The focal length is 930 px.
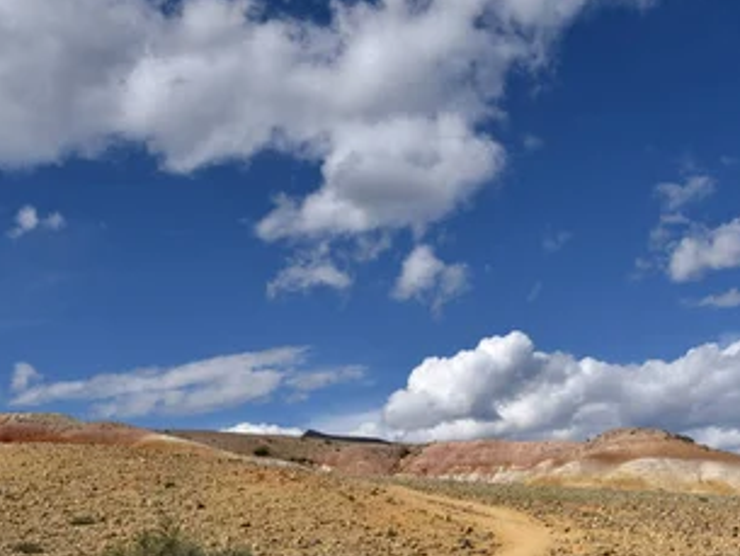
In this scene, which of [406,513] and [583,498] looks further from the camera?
[583,498]

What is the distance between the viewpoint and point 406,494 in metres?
31.0

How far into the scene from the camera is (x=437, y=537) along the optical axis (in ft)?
77.5

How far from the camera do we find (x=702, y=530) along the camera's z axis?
80.9 feet

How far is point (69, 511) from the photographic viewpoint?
23.3m

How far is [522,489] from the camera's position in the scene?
133 ft

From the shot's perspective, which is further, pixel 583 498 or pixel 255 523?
pixel 583 498

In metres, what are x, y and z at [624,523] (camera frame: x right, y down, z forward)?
(7.26, 7.00, 26.61)

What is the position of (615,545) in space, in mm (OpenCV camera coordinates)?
(5689, 6204, 21674)

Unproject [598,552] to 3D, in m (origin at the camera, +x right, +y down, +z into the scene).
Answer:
(5.05, 6.08, 20.69)

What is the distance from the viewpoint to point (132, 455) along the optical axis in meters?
30.6

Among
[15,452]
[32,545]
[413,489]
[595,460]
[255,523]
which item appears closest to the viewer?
[32,545]

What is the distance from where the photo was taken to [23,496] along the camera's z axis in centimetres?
2453

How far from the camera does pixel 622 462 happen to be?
251 ft

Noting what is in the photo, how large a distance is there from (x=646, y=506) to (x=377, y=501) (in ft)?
33.8

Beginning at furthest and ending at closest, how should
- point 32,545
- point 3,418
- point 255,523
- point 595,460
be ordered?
point 595,460, point 3,418, point 255,523, point 32,545

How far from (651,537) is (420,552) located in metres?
5.74

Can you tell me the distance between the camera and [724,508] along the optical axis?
31447 millimetres

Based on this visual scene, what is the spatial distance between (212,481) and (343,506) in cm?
410

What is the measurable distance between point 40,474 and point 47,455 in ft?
7.32

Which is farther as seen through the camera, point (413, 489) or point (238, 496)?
point (413, 489)

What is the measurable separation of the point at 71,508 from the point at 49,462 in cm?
487

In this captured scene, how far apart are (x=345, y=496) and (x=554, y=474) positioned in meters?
55.0
